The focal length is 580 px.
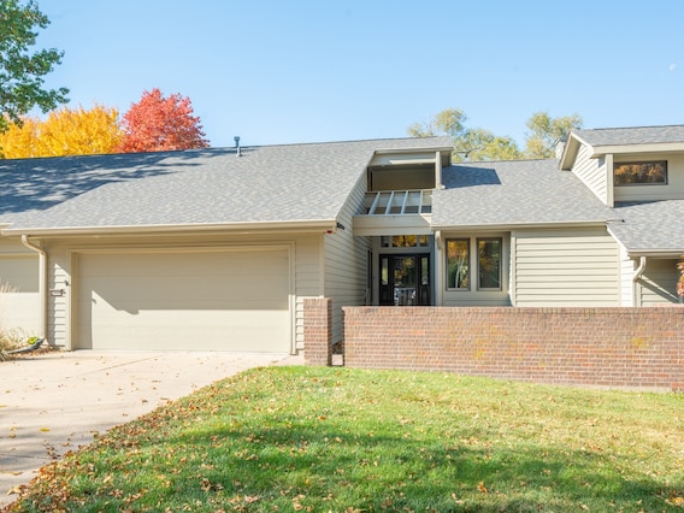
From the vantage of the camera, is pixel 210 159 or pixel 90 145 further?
pixel 90 145

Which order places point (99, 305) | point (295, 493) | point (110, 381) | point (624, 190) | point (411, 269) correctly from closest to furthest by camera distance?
1. point (295, 493)
2. point (110, 381)
3. point (99, 305)
4. point (624, 190)
5. point (411, 269)

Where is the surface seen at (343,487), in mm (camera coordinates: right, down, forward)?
(11, 1518, 3842)

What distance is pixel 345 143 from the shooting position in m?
16.5

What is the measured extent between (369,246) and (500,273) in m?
4.08

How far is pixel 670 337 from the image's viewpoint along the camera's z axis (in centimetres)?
842

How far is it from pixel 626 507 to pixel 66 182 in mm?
14690

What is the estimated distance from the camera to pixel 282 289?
11128 millimetres

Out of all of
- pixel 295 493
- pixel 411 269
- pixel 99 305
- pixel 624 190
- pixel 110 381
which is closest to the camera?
pixel 295 493

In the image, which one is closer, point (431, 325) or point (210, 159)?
point (431, 325)

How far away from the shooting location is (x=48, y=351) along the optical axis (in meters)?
11.5

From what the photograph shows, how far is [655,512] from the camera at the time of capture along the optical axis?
12.0 ft

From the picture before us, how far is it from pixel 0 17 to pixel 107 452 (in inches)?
726

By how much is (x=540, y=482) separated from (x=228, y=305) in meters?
8.19

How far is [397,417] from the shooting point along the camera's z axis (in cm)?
570

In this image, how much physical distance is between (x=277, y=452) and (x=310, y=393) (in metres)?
2.37

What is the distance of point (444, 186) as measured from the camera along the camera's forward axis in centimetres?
1603

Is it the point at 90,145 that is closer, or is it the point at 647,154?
the point at 647,154

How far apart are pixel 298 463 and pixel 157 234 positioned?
25.0 feet

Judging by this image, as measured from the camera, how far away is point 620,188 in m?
13.9

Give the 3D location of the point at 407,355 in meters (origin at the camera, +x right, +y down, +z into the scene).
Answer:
(1.01, 1.54, 9.07)

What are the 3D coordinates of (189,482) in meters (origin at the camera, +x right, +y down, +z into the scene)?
(-1.02, 1.51, 3.88)

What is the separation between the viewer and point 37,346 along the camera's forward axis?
11561 mm
